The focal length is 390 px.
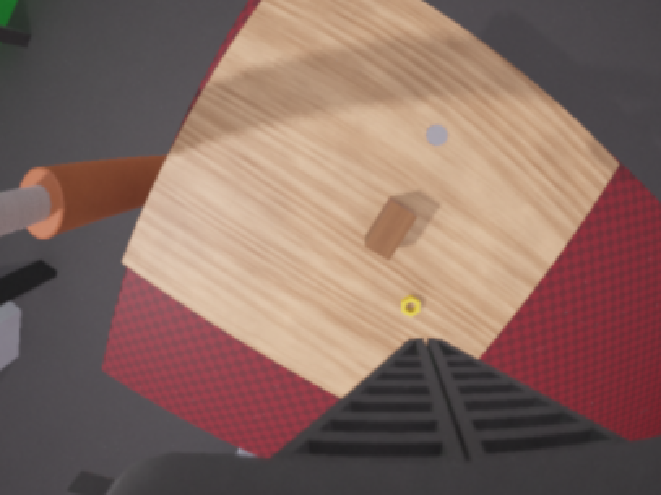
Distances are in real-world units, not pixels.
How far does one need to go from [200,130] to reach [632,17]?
1.659 meters

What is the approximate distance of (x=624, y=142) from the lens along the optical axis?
3.836 feet

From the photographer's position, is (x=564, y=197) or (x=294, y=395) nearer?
(x=564, y=197)

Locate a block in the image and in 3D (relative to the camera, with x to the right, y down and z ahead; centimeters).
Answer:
(388, 229), at (5.3, -1.6, 35.3)

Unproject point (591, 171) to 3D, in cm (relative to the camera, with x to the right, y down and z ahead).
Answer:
(28.3, -9.0, 36.0)

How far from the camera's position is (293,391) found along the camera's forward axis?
45.2 centimetres

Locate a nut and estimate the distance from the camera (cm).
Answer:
[413,310], 40.8 cm

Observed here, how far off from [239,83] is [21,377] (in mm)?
2287

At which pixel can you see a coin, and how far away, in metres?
(436, 135), 0.368 metres

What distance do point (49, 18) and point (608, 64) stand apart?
7.467ft

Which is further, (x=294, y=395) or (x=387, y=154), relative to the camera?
(x=294, y=395)

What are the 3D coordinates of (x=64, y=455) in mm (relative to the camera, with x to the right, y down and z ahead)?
(-1670, 1208, 1797)

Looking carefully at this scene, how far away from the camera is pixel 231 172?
1.299ft

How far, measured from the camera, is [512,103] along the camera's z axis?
1.163 feet

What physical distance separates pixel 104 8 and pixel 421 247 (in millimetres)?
1617

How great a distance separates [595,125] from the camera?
117.2 cm

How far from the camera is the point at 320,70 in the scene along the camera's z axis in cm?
36.5

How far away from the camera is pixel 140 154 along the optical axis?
134.1 cm

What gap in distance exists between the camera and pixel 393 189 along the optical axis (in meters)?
0.387
